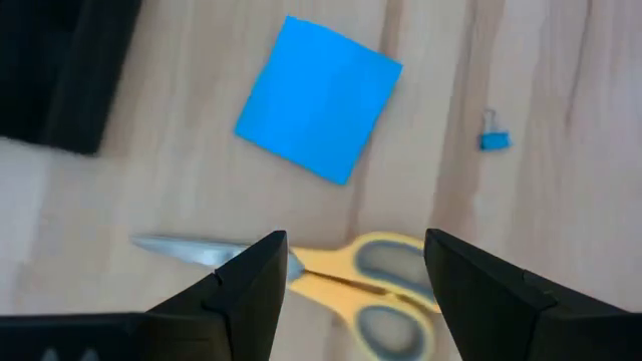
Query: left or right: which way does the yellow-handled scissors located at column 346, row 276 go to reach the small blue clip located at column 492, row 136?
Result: right
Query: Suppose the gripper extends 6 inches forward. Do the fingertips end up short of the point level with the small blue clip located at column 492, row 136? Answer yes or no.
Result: no
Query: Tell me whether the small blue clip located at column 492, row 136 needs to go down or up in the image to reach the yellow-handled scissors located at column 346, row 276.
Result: down
